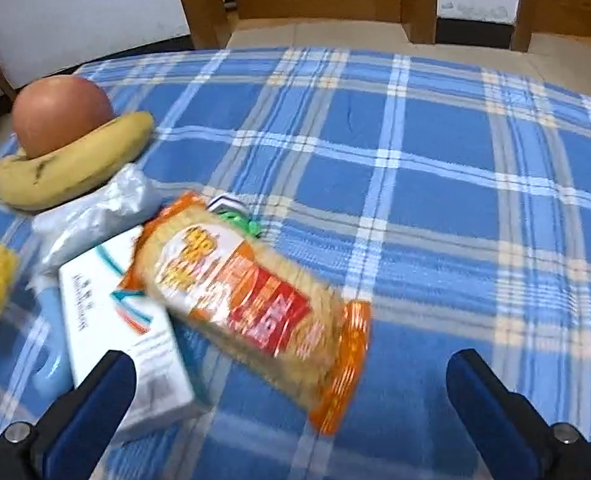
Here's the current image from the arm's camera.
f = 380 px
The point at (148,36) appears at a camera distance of 1.345 m.
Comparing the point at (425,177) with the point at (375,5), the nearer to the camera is the point at (425,177).
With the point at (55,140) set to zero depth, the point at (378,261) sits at -0.042 m.
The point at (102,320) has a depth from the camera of 0.142 m.
